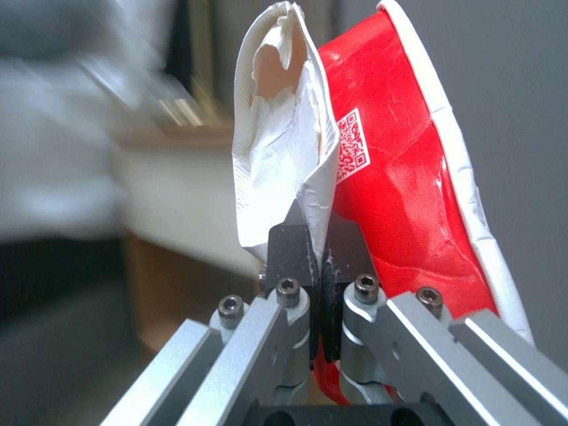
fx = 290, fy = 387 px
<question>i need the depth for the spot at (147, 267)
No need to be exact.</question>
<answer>0.60m.</answer>
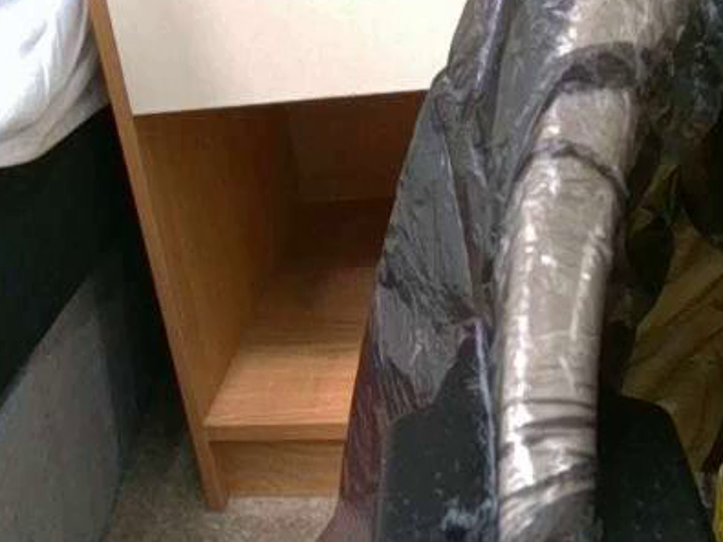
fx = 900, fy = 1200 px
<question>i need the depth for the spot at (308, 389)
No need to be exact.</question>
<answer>0.76m.</answer>
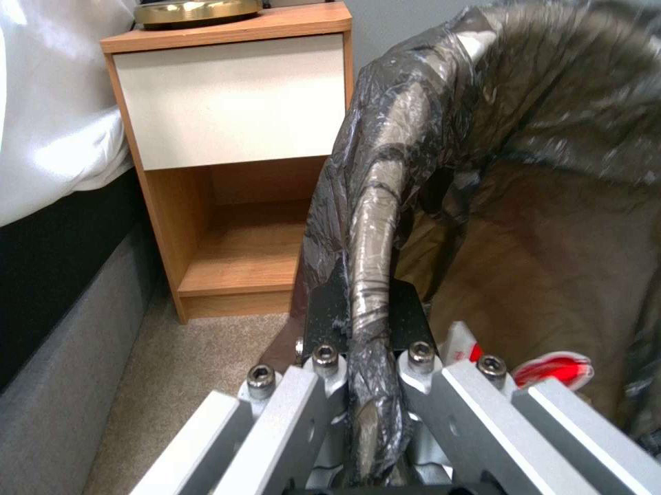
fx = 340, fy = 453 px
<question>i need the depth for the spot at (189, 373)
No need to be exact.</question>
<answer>0.65m.</answer>
